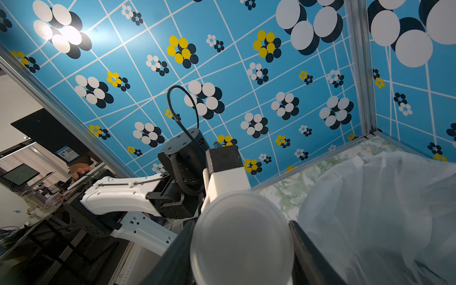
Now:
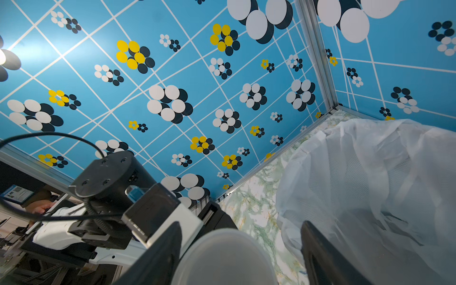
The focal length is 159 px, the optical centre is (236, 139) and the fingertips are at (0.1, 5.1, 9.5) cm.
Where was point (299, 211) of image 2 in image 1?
[320, 236]
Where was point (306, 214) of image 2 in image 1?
[327, 240]
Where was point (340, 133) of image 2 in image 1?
[381, 164]
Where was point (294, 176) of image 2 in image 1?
[322, 198]
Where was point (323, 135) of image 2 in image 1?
[360, 162]
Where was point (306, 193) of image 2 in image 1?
[330, 218]
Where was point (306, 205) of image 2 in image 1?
[328, 230]
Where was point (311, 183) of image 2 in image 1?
[337, 209]
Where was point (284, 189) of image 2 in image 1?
[309, 209]
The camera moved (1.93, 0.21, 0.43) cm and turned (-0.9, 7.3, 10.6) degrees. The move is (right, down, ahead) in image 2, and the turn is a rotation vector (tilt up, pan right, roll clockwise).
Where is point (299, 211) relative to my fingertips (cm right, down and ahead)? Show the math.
Same point in image 1: (320, 236)
Lens distortion: small, but non-square pixels can throw off triangulation
Depth ≈ 28.4 cm
Right of the camera ≈ 11.1 cm
Down from the camera ≈ 12.0 cm
Offset = (right, down, depth) - fingertips = (11.1, 12.0, 28.4) - (0.1, 5.1, 9.5) = (11.0, 6.9, 18.9) cm
Between the fingers? no
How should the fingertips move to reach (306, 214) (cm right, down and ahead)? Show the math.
Same point in image 1: (327, 240)
Lens distortion: small, but non-square pixels can throw off triangulation
Depth ≈ 31.2 cm
Right of the camera ≈ 13.6 cm
Down from the camera ≈ 13.7 cm
Offset = (right, down, depth) - fingertips = (13.6, 13.7, 31.2) - (0.1, 5.1, 9.5) = (13.5, 8.6, 21.7) cm
Between the fingers? no
